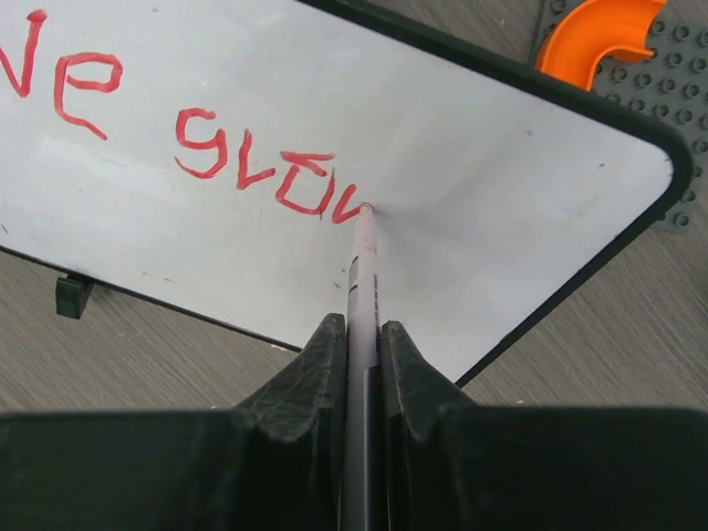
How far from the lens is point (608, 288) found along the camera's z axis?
319 millimetres

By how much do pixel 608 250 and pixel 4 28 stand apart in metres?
0.222

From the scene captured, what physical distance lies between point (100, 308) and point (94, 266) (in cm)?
6.5

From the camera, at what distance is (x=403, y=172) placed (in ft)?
0.543

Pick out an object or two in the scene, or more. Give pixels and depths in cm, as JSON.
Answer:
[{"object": "marker", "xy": [364, 250], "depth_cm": 16.5}]

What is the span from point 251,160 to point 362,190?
4.3cm

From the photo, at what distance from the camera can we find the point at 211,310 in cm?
27.8

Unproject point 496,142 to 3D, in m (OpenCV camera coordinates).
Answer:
(0.044, -0.038, 0.148)

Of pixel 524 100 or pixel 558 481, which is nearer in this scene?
pixel 558 481

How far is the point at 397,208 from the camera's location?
0.590 feet

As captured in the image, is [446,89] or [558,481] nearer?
[558,481]

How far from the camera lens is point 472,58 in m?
0.132

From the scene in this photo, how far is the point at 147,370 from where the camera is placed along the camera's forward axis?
32.7cm

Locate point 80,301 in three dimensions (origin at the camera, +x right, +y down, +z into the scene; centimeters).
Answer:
(-16.8, 2.2, 30.0)

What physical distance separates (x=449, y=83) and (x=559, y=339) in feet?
0.793

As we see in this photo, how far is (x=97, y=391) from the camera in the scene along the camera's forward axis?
1.078ft

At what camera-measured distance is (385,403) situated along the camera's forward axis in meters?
0.103

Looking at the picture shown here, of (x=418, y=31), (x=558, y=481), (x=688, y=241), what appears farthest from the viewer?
(x=688, y=241)
